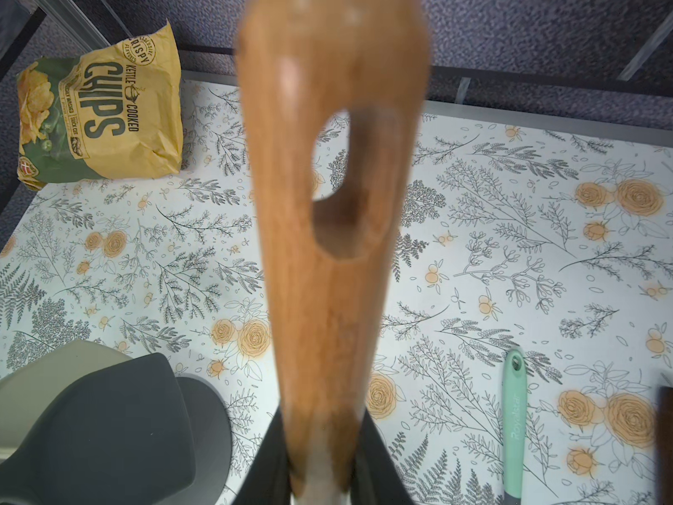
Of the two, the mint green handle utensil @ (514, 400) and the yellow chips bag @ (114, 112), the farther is the yellow chips bag.
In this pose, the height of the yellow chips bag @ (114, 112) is 0.107 meters.
